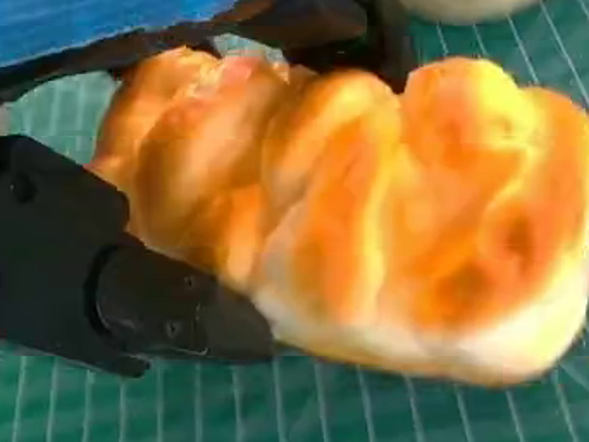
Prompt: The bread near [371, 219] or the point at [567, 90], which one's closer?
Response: bread near [371, 219]

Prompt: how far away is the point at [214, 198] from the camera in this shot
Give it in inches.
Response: 5.0

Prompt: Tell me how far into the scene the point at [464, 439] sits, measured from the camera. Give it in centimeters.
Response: 13.3

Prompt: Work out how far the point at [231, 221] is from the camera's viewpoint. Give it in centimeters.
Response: 12.4

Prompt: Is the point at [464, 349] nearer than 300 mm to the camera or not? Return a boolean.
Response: True

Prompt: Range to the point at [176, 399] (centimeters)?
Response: 15.4

